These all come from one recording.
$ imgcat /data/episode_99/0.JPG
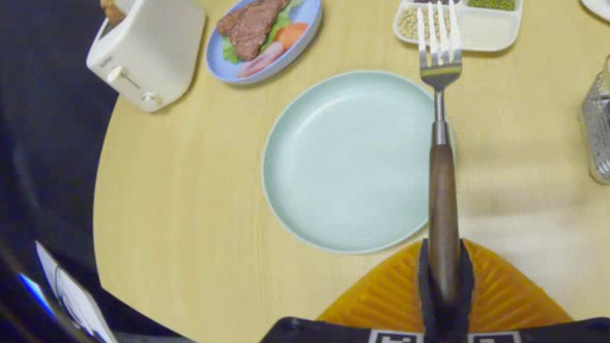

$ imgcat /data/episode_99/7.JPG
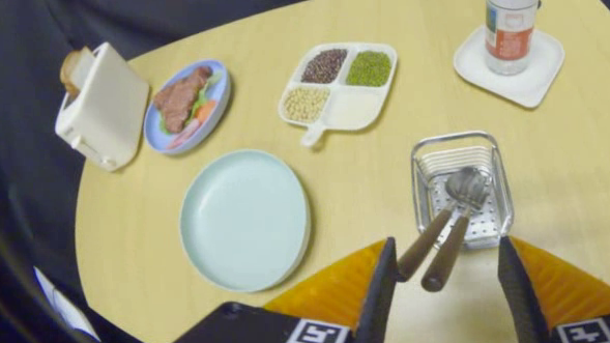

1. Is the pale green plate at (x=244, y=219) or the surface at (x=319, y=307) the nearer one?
the surface at (x=319, y=307)
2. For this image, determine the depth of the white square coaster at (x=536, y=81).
0.312 meters
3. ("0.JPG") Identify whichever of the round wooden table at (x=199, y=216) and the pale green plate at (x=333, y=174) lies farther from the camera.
the round wooden table
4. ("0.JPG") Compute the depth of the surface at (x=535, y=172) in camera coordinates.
0.255 meters
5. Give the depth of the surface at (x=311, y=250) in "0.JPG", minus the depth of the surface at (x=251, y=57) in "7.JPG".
-0.253 meters
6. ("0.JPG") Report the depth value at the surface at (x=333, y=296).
0.325 meters
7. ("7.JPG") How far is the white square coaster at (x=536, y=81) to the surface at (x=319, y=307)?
0.384 meters
